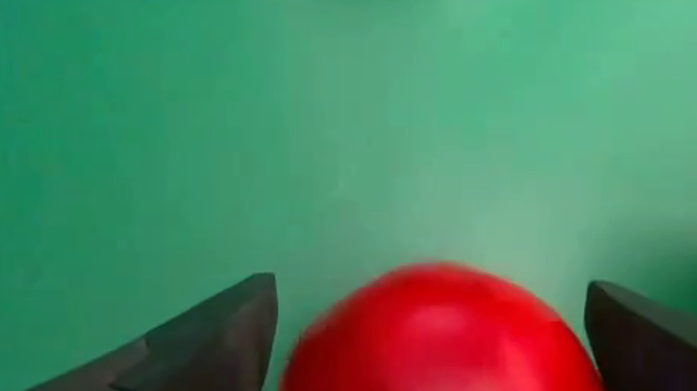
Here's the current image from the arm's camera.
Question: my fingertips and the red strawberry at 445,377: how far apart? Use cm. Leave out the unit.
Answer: 3.2

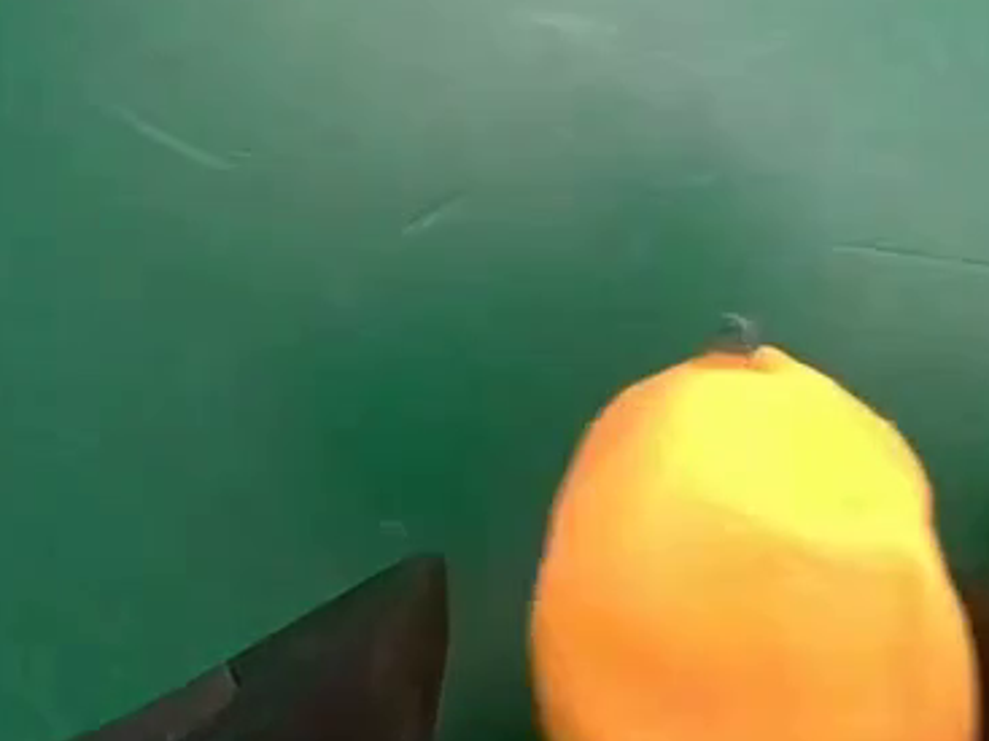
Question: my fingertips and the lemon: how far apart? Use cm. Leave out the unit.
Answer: 2.9

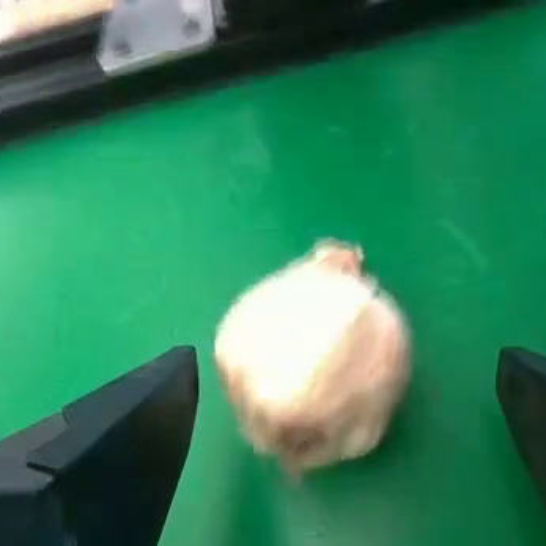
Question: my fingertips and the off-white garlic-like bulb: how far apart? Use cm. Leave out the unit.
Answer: 1.6

